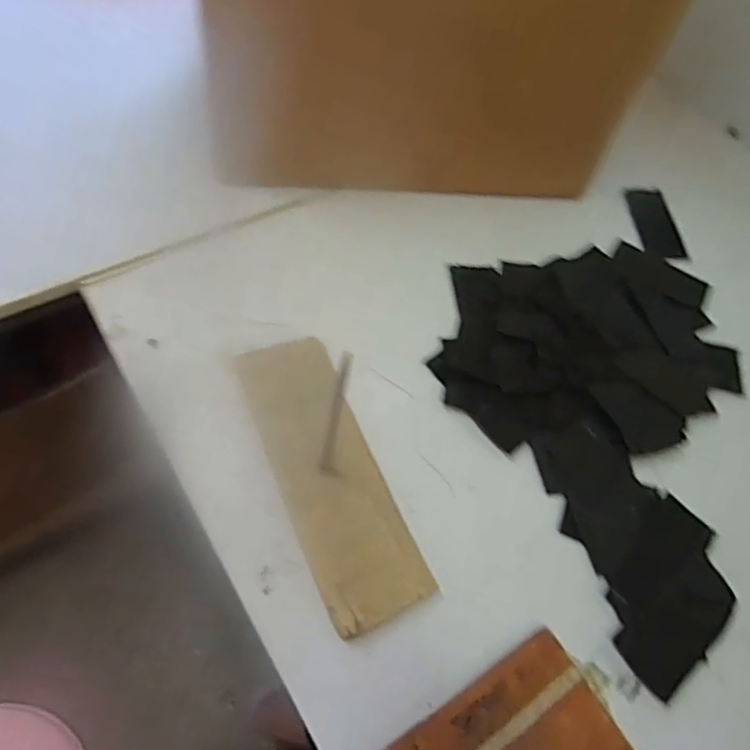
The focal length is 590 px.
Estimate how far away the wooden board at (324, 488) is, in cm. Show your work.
Edges: (264, 347), (388, 624)
True span ≈ 25.4 cm
Span in pixels = √((388 - 264)² + (624 - 347)²) = 303 px
Depth = focal length · true span / span in pixels = 590 · 25.4 / 303 = 49.5 cm
